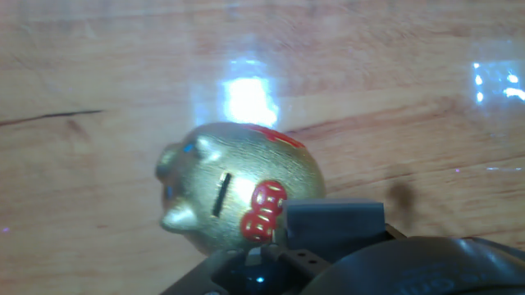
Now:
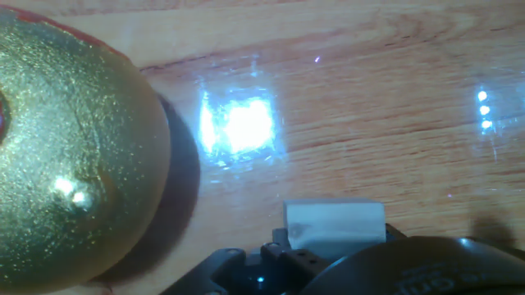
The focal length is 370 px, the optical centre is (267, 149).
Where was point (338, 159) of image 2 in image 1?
[403, 186]
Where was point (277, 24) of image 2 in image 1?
[366, 103]
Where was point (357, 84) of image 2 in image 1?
[415, 140]
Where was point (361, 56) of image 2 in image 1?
[418, 122]
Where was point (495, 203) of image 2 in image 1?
[494, 210]
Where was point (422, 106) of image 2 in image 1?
[454, 153]
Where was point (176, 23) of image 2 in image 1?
[303, 103]
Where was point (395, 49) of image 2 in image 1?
[439, 118]
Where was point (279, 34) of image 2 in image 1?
[367, 109]
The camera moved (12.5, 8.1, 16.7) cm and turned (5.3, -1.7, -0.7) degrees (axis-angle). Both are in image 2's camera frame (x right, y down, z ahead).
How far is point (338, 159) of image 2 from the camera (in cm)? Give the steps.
In image 1: (403, 186)
Lens distortion: small
Corrected for the turn = (403, 186) rotated by (-5.3, 1.7, 0.7) degrees = (417, 223)
Shift in x = 417 - 338 = 79 px
Pixels from centre = 417 - 267 = 150 px
Depth = (focal length × move right - pixels from centre × move ahead) / shift = (370 × 12.5 - 150 × 16.7) / 79 = (4625 - 2505) / 79 = 2120 / 79 = 26.8 cm
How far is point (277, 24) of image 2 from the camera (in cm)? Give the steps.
In image 1: (366, 103)
Lens distortion: small
Corrected for the turn = (366, 103) rotated by (-5.3, 1.7, 0.7) degrees = (377, 138)
Shift in y = 138 - 24 = 114 px
Pixels from centre = 138 - 149 = -11 px
Depth = (focal length × move down - pixels from centre × move ahead) / shift = (370 × 8.1 - (-11) × 16.7) / 114 = (2997 - (-183.7)) / 114 = 3180.7 / 114 = 27.9 cm
